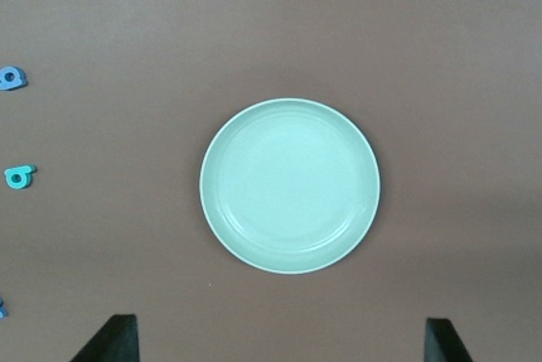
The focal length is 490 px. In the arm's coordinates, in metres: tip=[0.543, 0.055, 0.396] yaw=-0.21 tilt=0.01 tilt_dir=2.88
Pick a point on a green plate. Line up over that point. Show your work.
Green plate: pixel (288, 173)
Going straight down, the gripper lands at: (310, 163)
Error right in the image ≈ -0.026 m
Error up in the image ≈ -0.012 m
Image right, in the arm's axes = (cos(yaw), sin(yaw)) = (cos(-0.21), sin(-0.21)) = (0.978, -0.208)
Image up, in the arm's axes = (-sin(yaw), cos(yaw)) = (0.208, 0.978)
Move = error right * image right + error up * image up = -0.026 * (0.978, -0.208) + (-0.012) * (0.208, 0.978) = (-0.028, -0.006) m
Goal = tip + move = (0.543, 0.055) + (-0.028, -0.006) = (0.515, 0.049) m
Distance to move = sqrt((-0.028)^2 + (-0.006)^2) = 0.029 m
Already lined up (within 0.02 m)? 0.029 >= 0.02, so no
